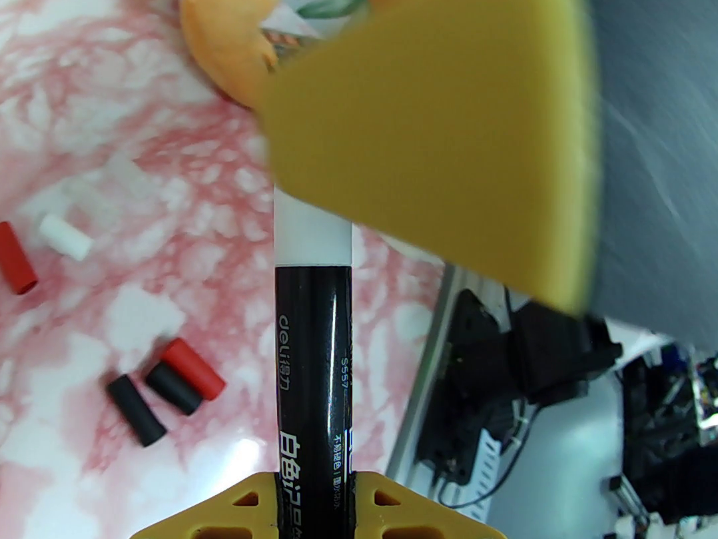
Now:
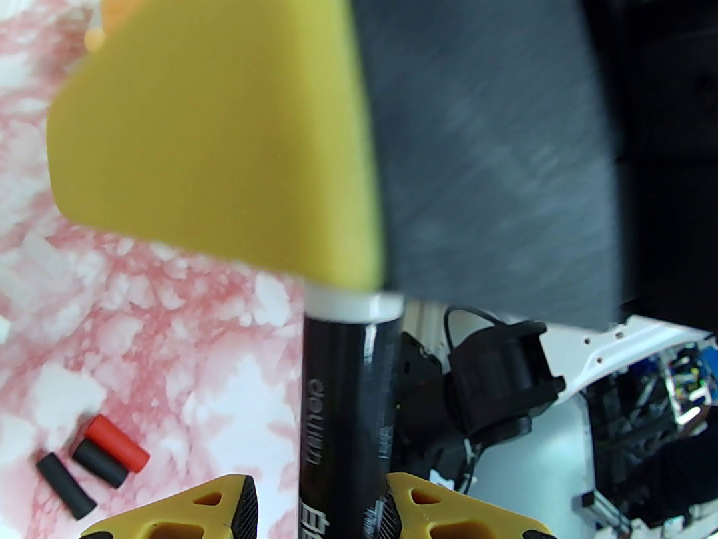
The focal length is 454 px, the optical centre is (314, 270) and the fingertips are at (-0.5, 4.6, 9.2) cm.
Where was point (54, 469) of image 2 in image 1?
[126, 392]
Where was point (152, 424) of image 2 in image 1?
[228, 352]
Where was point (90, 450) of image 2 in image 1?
[165, 374]
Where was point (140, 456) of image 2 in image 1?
[216, 383]
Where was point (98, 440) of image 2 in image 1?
[174, 365]
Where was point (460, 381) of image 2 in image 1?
[524, 340]
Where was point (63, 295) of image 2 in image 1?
[146, 217]
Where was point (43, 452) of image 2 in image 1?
[115, 374]
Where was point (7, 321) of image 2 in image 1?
[88, 238]
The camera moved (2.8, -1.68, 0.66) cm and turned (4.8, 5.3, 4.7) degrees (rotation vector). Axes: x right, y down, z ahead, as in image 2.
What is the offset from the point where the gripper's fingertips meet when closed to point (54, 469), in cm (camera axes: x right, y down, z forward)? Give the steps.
Match in image 1: (126, 392)
Lens distortion: too large to triangulate
Estimated depth ≈ 18.5 cm
Right of the camera ≈ -13.4 cm
Down from the camera ≈ 10.3 cm
From the fingertips = (right, down, depth) − fingertips = (-13.4, 10.3, 18.5) − (-0.5, 4.6, 9.2) = (-12.9, 5.7, 9.3) cm
Is that point where the fingertips would close? no
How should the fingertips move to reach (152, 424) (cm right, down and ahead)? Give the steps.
Match in image 1: (228, 352)
Lens distortion: too large to triangulate
Estimated depth ≈ 25.0 cm
Right of the camera ≈ -9.9 cm
Down from the camera ≈ 9.3 cm
From the fingertips = (right, down, depth) − fingertips = (-9.9, 9.3, 25.0) − (-0.5, 4.6, 9.2) = (-9.4, 4.7, 15.8) cm
Is that point where the fingertips would close? no
